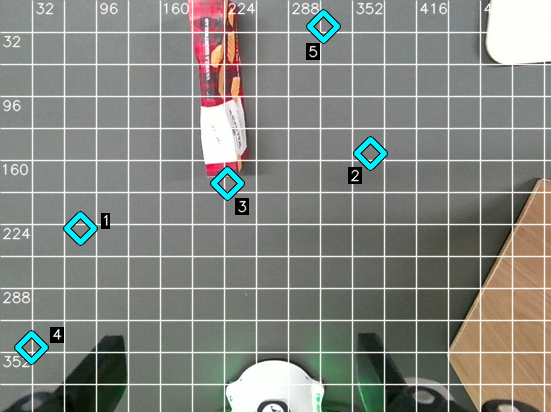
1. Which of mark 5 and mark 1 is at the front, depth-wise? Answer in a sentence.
Mark 5 is closest.
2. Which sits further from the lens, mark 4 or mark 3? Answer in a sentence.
Mark 4 is more distant.
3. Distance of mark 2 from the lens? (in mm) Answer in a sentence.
Its depth is about 601 mm.
